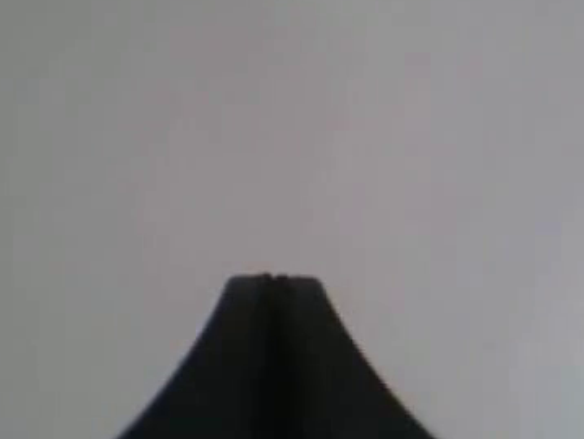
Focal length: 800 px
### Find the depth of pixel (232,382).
Approximately 3.5 in.

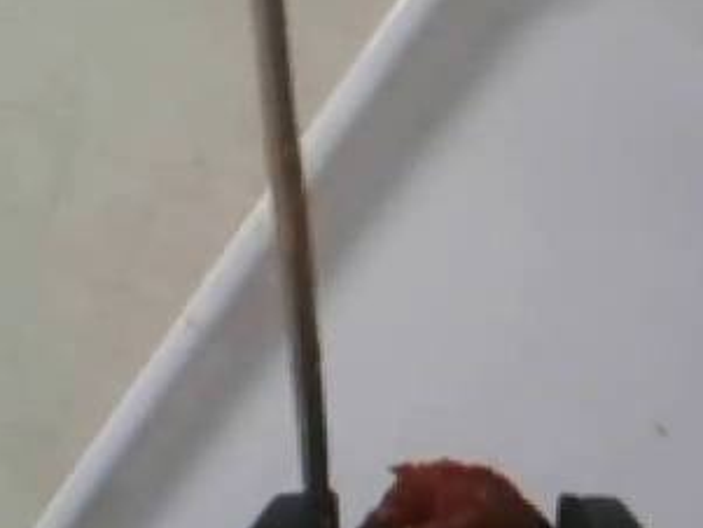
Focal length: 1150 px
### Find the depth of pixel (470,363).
Approximately 9.1 in.

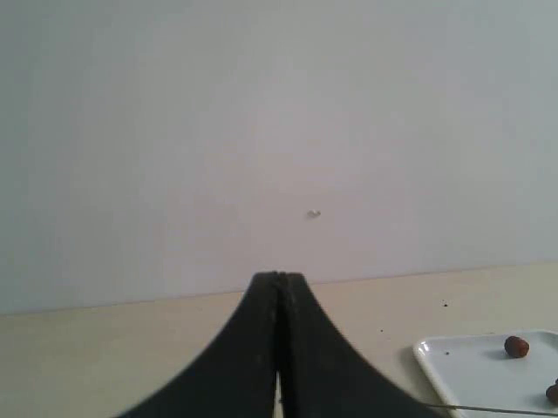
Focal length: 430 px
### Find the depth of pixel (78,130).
Approximately 23.0 in.

